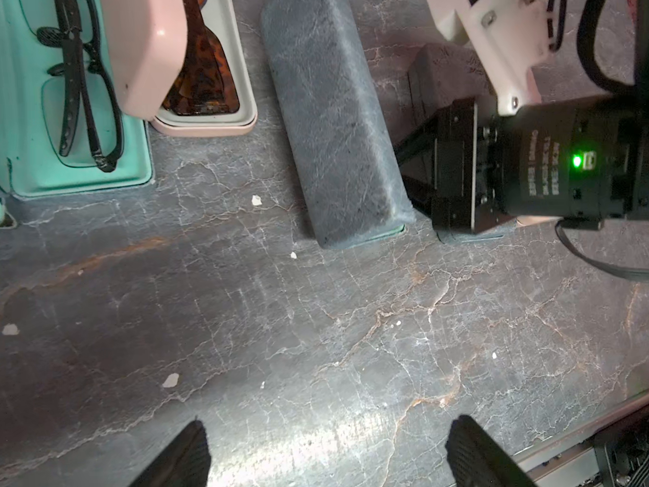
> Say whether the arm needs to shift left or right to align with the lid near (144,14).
Should be left.
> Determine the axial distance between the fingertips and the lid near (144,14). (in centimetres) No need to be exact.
Approximately 11 centimetres.
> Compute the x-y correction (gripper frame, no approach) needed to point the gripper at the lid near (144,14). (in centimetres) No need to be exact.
Move the gripper 8 centimetres left and 11 centimetres up.
